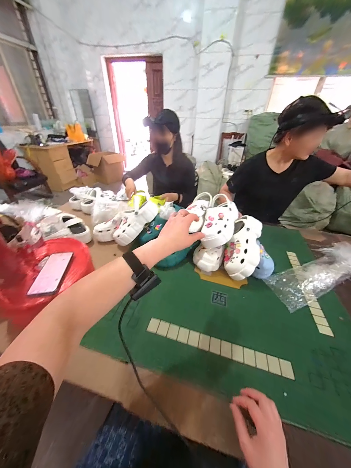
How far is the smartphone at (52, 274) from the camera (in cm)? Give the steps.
Edges: (27, 295), (72, 253)
Physical size across the line of sight ~ 18.9 cm
Size in the image = sqrt((72 - 27)**2 + (295 - 253)**2) = 62 px
Focal length ~ 170 px
Depth = focal length * physical size / size in the image = 170 * 18.9 / 62 = 51.8 cm
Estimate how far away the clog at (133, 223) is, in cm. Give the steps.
Edges: (154, 199), (115, 242)
Physical size across the line of sight ~ 27.2 cm
Size in the image = sqrt((154 - 115)**2 + (242 - 199)**2) = 58 px
Depth = focal length * physical size / size in the image = 170 * 27.2 / 58 = 79.7 cm
